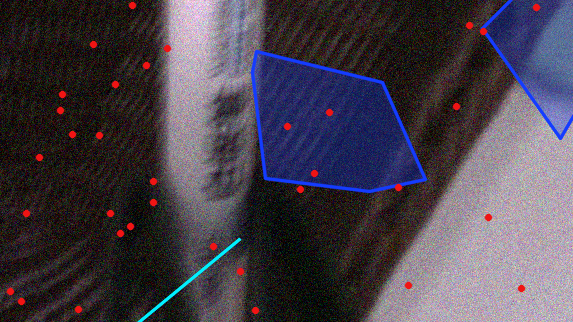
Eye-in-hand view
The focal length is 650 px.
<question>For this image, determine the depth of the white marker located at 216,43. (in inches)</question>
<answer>4.1</answer>
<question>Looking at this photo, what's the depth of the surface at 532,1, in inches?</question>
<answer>6.9</answer>
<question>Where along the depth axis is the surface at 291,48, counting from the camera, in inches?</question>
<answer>11.5</answer>
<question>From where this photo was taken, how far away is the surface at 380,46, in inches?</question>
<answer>10.9</answer>
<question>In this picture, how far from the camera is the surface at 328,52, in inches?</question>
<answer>11.2</answer>
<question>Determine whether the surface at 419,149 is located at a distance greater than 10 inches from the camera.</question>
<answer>nope</answer>
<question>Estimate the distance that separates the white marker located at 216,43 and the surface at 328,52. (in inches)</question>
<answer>7.3</answer>
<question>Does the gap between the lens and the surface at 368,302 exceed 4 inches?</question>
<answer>yep</answer>
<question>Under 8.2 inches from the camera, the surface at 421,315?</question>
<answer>nope</answer>
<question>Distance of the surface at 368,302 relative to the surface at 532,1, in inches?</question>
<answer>3.7</answer>
